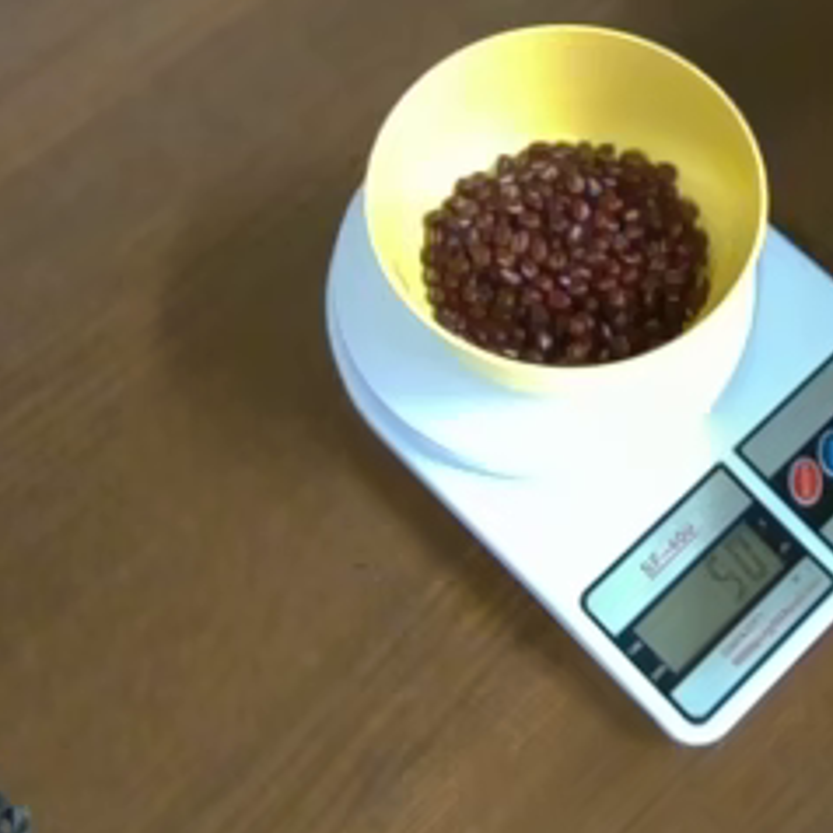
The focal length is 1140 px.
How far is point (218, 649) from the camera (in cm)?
37.9
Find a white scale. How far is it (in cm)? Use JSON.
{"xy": [698, 530], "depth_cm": 37.1}
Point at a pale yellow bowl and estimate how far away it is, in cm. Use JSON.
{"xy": [558, 82], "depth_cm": 37.2}
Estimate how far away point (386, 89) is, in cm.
45.5
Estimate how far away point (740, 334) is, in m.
0.39
